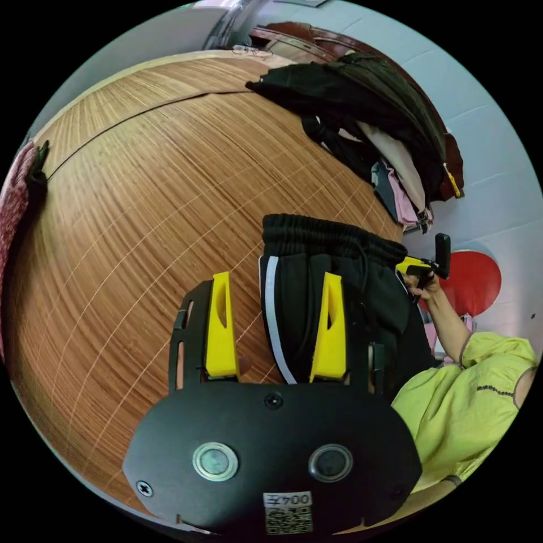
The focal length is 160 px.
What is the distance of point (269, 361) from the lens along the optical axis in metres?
0.200
